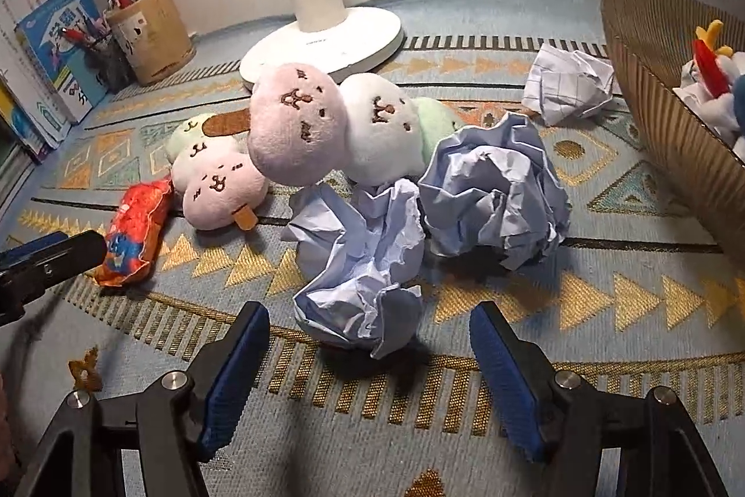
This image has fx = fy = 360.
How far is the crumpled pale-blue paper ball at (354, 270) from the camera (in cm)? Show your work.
Actual span ≈ 5.4 cm
Edges: (351, 202), (359, 347)
Apparent span = √((359 − 351)² + (347 − 202)²) = 145 px
Distance = focal length × actual span ÷ apparent span = 360 × 5.4 ÷ 145 = 13.4 cm
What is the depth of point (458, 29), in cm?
30.1
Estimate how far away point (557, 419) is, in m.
0.061
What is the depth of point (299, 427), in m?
0.125
